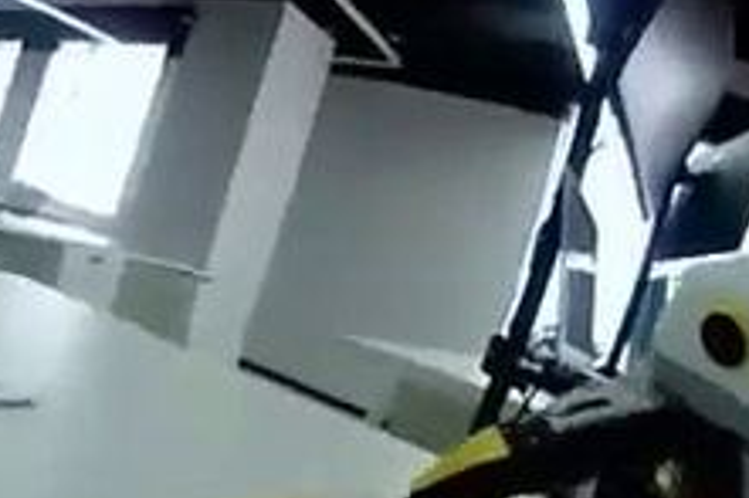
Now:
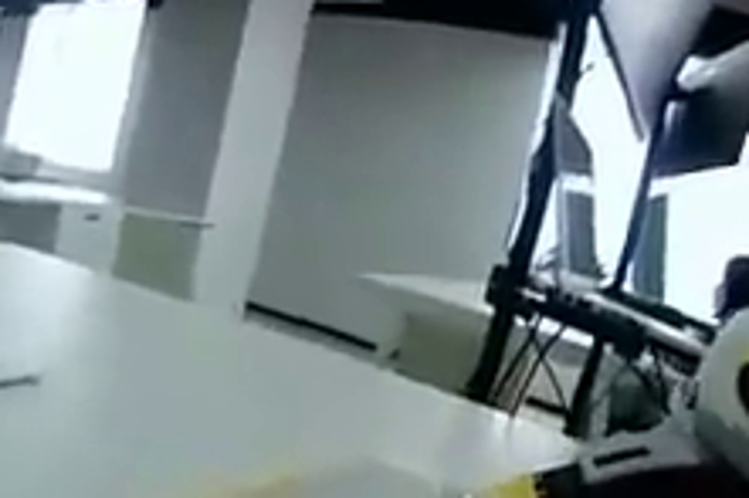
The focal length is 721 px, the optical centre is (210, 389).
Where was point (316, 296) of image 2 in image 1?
[311, 359]
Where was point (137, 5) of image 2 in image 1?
[156, 51]
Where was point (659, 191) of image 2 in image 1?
[659, 273]
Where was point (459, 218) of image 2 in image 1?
[460, 295]
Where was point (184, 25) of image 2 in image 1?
[201, 76]
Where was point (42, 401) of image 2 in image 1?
[38, 424]
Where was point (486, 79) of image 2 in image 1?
[497, 156]
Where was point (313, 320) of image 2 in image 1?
[305, 383]
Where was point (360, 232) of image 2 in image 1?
[358, 296]
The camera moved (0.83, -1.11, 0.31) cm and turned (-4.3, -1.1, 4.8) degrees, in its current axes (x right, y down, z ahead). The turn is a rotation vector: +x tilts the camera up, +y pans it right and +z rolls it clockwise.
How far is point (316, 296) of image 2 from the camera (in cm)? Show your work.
Match in image 1: (311, 359)
Lens distortion: small
Without the rotation = (311, 359) rotated by (4.3, 1.1, -4.8) degrees = (321, 295)
Parallax in x = 321 - 316 = 5 px, too small to triangulate
Estimated depth ≈ 551.0 cm
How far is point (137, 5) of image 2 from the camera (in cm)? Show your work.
Match in image 1: (156, 51)
Lens distortion: too large to triangulate
Estimated depth ≈ 546.5 cm
